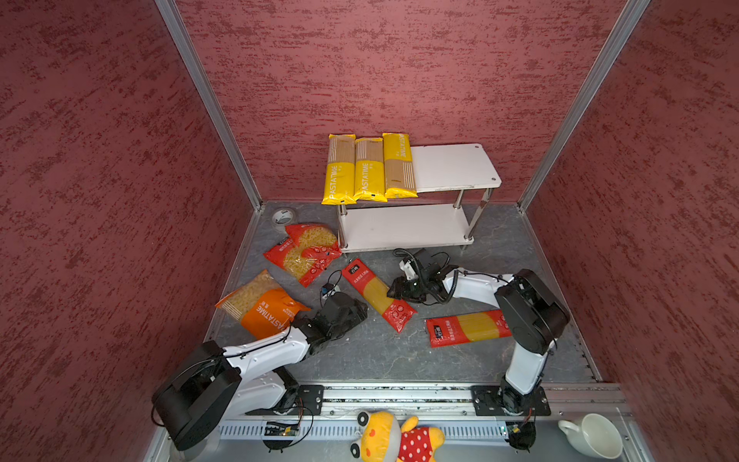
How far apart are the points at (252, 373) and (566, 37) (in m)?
1.120
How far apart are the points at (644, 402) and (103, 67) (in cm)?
146.0
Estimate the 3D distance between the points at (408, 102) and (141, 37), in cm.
70.5
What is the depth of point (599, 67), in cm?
81.5
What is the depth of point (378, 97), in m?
0.896
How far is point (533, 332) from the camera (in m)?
0.484
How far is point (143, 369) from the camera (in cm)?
67.0
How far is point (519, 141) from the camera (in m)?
1.035
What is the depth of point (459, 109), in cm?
92.6
